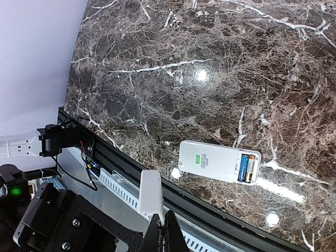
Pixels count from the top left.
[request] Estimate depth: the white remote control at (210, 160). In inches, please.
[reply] 10.9 in
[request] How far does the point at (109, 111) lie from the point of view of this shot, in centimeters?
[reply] 44.7 cm
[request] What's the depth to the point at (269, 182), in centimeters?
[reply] 23.5 cm
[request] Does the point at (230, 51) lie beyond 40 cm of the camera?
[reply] No
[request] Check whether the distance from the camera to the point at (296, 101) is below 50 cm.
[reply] Yes
